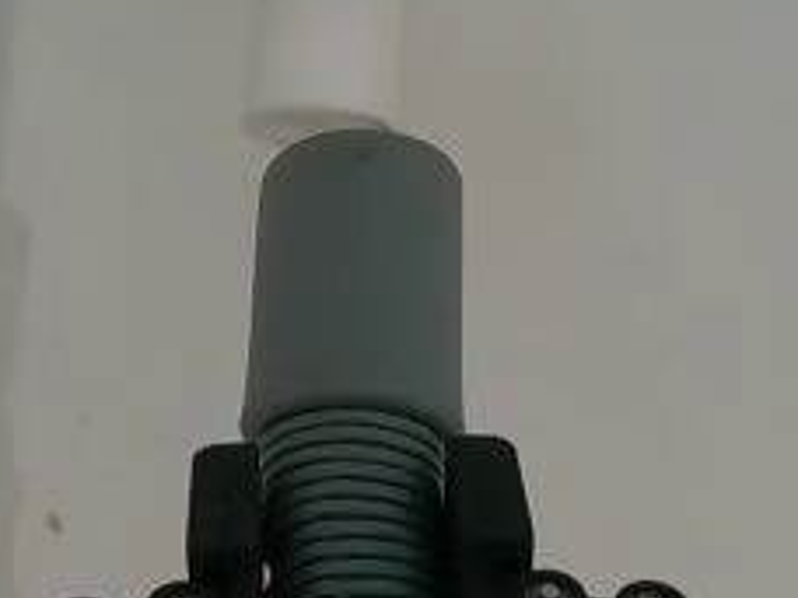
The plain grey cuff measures 2.5 centimeters across.
